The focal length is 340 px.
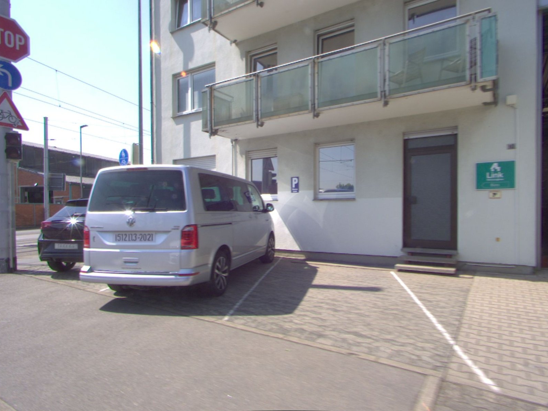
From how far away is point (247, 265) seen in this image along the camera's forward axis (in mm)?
7612

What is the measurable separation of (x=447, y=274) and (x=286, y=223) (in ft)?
13.5

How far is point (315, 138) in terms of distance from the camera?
27.9 feet

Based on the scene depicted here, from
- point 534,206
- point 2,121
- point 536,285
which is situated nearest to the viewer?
point 536,285

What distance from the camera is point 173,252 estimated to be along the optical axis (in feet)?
14.7

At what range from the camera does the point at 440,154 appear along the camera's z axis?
7.04 m

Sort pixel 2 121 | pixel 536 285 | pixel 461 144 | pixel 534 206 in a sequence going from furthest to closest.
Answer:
pixel 2 121, pixel 461 144, pixel 534 206, pixel 536 285

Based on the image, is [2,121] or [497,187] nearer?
[497,187]

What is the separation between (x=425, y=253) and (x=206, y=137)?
714 cm

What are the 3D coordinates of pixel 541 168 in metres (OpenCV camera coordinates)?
(5.08, -0.67, 6.22)

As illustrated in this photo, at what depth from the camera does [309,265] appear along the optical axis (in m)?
7.50

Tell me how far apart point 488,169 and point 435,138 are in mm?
1206

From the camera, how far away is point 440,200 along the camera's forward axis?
23.2 feet

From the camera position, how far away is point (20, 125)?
755 centimetres

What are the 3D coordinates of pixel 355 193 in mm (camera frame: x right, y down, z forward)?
(1973, -278, 8058)

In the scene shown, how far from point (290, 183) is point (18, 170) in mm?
36421

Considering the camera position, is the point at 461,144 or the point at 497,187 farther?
the point at 461,144

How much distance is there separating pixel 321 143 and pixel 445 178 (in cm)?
302

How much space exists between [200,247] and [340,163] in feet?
16.6

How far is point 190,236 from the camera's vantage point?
443 cm

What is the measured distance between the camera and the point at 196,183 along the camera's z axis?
15.6ft

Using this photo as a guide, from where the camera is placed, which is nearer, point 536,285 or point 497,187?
point 536,285

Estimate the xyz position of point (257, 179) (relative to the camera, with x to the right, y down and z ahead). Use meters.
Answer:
(-0.53, -0.82, 11.01)
